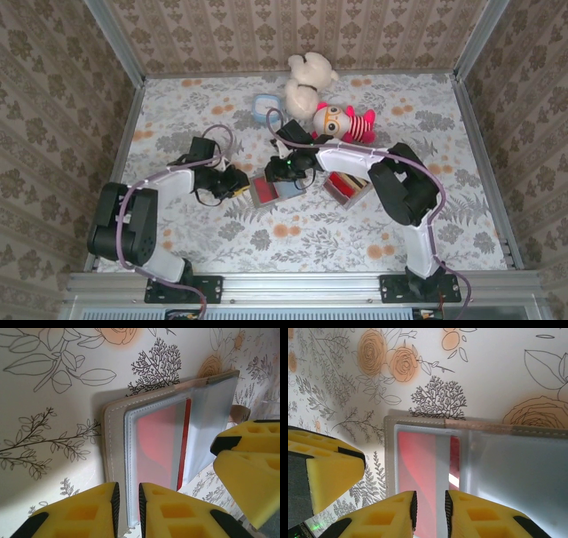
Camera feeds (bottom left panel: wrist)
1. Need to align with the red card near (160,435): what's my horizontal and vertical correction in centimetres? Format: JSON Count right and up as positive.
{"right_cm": 2.1, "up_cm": 0.8}
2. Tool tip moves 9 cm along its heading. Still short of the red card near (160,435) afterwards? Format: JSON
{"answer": false}
